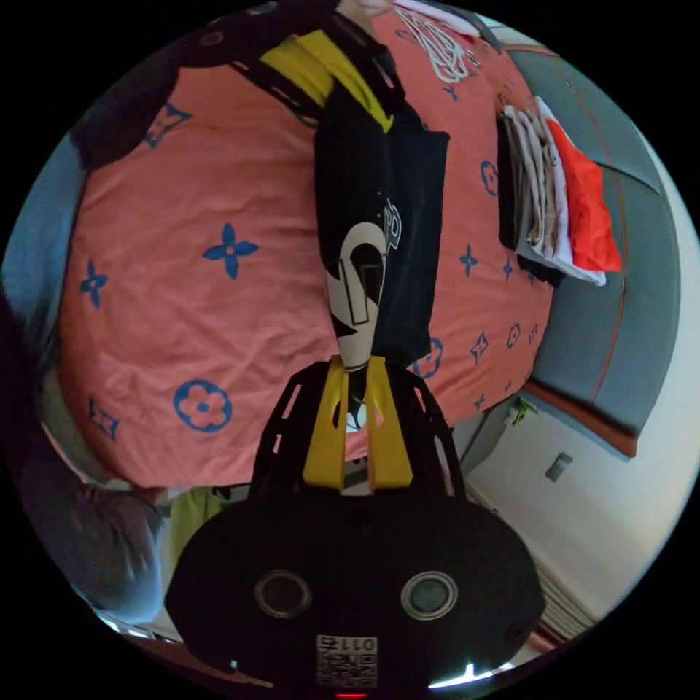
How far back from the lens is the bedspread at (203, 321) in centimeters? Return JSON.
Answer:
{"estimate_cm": 20.9}
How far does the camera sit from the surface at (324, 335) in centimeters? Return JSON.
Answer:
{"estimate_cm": 28.5}
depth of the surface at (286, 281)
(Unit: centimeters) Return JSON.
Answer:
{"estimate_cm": 23.5}
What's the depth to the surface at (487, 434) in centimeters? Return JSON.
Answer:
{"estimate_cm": 95.1}
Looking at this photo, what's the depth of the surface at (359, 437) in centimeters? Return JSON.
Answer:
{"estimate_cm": 39.5}
